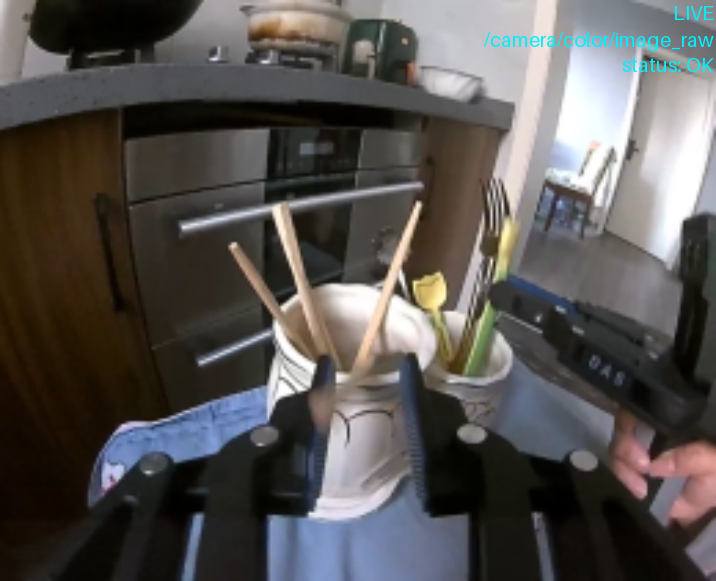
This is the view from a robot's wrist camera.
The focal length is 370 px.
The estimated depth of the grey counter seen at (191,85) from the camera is 32.1 centimeters.
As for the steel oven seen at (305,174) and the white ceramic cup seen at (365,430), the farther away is the steel oven.
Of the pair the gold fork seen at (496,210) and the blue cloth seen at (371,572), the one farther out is the gold fork.
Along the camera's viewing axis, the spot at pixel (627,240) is 296.5 centimeters out.
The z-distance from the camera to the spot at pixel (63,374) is 35.5 centimeters.
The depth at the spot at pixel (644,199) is 269.0 centimeters.
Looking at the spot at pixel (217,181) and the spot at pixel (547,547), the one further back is the spot at pixel (217,181).
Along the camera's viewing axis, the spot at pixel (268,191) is 50.3 centimeters out.
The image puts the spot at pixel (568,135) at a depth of 283.9 centimeters.
